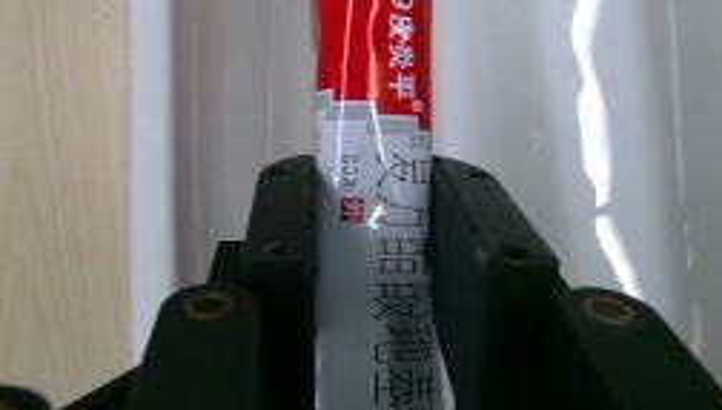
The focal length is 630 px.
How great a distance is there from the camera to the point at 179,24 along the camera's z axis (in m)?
0.23

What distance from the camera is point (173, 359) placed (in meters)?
0.06

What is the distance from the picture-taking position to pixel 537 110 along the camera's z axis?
8.82 inches

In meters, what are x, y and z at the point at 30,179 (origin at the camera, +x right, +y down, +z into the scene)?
(-0.126, -0.010, 0.227)

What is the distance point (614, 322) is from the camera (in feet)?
0.23

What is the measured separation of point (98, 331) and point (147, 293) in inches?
0.91

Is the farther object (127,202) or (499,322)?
(127,202)

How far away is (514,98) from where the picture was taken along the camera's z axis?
22.4 centimetres

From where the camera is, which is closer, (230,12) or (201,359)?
(201,359)

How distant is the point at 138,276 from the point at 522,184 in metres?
0.14

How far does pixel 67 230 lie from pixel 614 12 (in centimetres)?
21.5

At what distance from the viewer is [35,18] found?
9.01 inches

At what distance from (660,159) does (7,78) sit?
0.797 feet

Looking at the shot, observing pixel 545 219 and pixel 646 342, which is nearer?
pixel 646 342

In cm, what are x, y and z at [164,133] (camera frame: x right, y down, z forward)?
(-7.4, -2.7, 22.7)

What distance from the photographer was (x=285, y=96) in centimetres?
22.6

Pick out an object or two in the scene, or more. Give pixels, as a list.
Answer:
- red-and-silver tube (368,147)

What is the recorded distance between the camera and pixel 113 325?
0.23m
